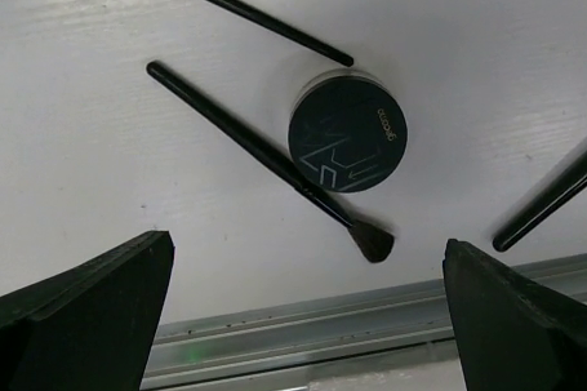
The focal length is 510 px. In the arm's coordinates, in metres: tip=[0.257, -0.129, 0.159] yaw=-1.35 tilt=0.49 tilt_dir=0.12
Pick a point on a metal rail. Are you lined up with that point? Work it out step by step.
Metal rail: at (428, 309)
Spot straight below the gripper: (302, 132)
Offset right in the image ≈ 0.089 m
Offset up in the image ≈ -0.145 m
Image right, in the arm's axes = (cos(yaw), sin(yaw)) = (cos(-1.35), sin(-1.35)) = (0.219, -0.976)
Image up, in the arm's axes = (-sin(yaw), cos(yaw)) = (0.976, 0.219)
Move = offset right * image right + offset up * image up = 0.089 * (0.219, -0.976) + (-0.145) * (0.976, 0.219) = (-0.122, -0.119) m
Target = tip + move = (0.257, -0.129) + (-0.122, -0.119) = (0.135, -0.248) m
Length of the move = sqrt((-0.122)^2 + (-0.119)^2) = 0.170 m
Lined up (within 0.02 m)? 0.170 >= 0.02, so no
